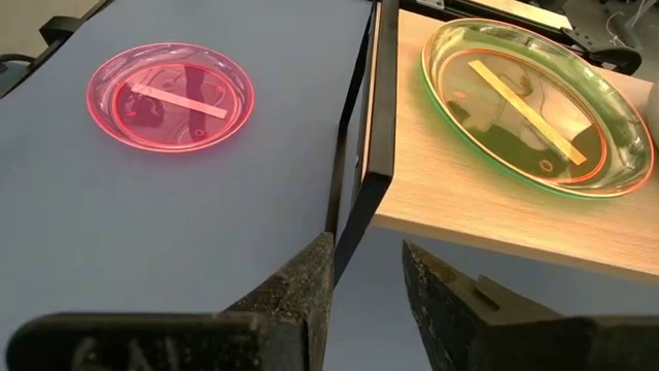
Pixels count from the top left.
Projected onto the approach axis, the distance from the fingertips to the green plate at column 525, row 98 comes to 5.7 inches.
For pointing at the green plate, the required shift in the wrist image is up.
With respect to the fingers, the green plate is located on the right.
